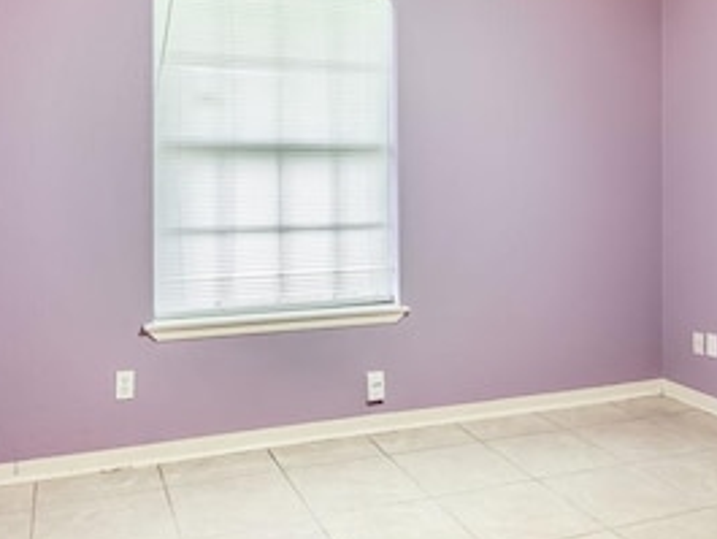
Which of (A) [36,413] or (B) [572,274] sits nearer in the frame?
(A) [36,413]

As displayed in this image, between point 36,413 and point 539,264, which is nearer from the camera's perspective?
point 36,413

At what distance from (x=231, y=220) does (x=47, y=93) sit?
34.9 inches

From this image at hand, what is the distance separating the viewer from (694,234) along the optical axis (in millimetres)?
3905

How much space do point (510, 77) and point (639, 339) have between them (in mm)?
1589

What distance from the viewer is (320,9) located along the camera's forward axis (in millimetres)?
3338

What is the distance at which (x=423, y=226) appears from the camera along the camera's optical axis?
3609 millimetres

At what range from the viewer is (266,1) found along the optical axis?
3.25 meters

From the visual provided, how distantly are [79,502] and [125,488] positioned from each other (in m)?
0.17

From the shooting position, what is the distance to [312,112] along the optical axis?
3380 millimetres

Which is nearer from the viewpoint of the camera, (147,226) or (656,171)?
(147,226)

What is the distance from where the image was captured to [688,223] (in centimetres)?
393

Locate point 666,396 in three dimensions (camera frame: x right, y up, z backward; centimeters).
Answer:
(166, -66, -415)

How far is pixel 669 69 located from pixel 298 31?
6.67ft

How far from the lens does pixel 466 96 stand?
3609 mm

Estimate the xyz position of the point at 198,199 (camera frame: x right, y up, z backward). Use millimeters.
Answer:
(-666, 315, -3266)

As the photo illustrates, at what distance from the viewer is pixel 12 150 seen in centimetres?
299

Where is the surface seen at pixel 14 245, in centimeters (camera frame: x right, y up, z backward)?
(-131, 11, -304)

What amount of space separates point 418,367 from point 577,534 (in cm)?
118

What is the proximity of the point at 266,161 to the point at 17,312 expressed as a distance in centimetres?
113

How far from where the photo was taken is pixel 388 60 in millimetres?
3483
